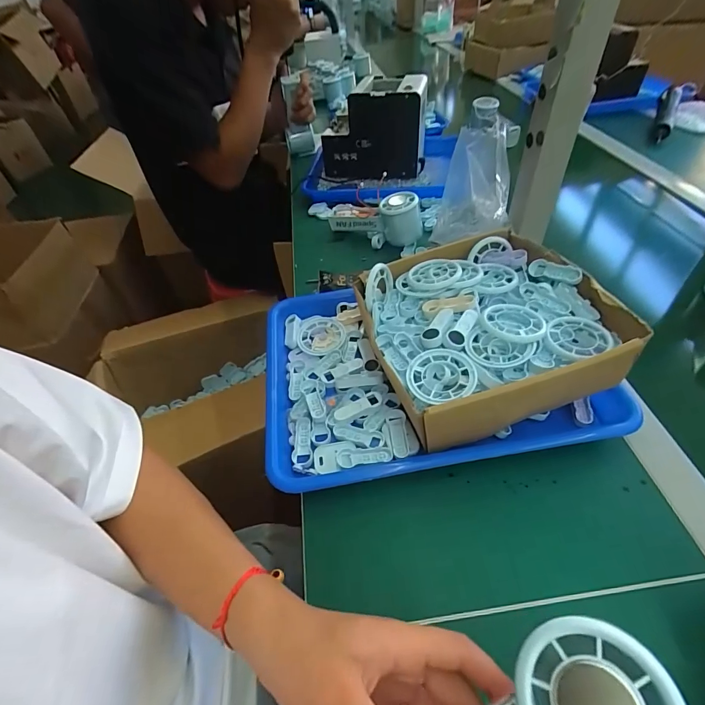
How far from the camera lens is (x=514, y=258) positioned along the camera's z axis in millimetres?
411

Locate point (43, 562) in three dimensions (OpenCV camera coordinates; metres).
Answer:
(-0.158, 0.107, 0.197)

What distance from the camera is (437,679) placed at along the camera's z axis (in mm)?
206

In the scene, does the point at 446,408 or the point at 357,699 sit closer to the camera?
the point at 357,699

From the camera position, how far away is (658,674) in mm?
147

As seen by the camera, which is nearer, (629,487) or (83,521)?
(83,521)

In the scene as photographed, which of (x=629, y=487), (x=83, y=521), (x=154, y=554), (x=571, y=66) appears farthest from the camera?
(x=571, y=66)

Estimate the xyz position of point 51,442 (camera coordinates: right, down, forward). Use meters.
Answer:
(-0.173, 0.052, 0.221)

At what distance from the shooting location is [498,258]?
420 millimetres

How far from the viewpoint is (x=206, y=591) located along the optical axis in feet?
0.806

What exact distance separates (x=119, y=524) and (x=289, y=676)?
0.528 ft

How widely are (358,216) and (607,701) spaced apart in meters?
0.576

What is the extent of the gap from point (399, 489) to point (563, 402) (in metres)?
0.166

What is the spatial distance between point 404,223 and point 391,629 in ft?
1.619

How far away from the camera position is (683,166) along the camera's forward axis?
2.604 ft

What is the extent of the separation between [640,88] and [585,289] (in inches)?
35.46

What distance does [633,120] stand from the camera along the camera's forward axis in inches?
29.47

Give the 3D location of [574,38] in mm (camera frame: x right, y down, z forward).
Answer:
(195, -276, 338)

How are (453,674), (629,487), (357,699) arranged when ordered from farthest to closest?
(629,487)
(453,674)
(357,699)

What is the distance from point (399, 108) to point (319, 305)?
0.394 metres

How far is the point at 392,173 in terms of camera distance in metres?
0.720

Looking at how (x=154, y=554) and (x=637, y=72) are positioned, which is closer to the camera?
(x=154, y=554)

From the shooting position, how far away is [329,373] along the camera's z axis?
42.3 centimetres
